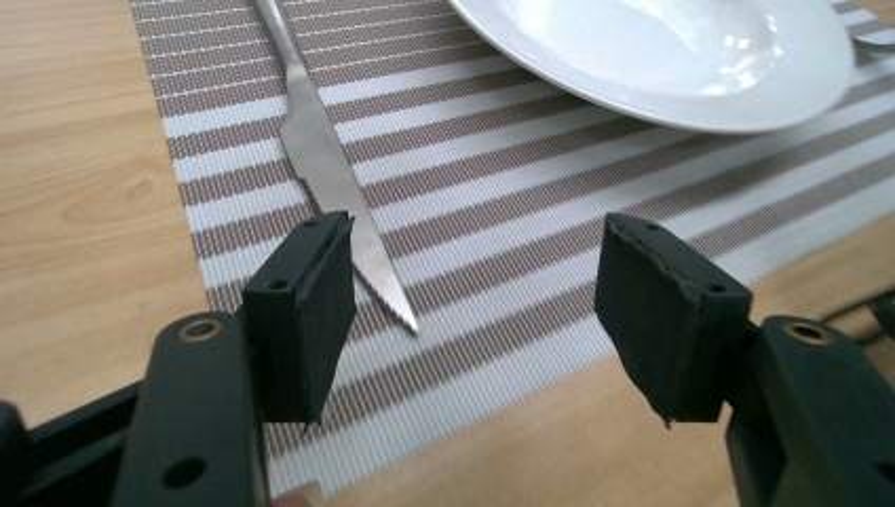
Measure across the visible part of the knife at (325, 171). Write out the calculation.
Real size ≈ 1.9 cm
Edge pixels: (301, 183), (348, 162)
Size in the image = sqrt((348 - 301)^2 + (183 - 162)^2) = 51 px
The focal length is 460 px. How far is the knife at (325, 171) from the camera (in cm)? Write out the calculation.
Distance = focal length * real size / size in the image = 460 * 1.9 / 51 = 17.1 cm
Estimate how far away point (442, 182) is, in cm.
18.1
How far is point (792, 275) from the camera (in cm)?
18.4
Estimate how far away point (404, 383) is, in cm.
13.8
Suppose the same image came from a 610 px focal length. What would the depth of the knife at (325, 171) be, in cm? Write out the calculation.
Distance = focal length * real size / size in the image = 610 * 1.9 / 51 = 22.7 cm
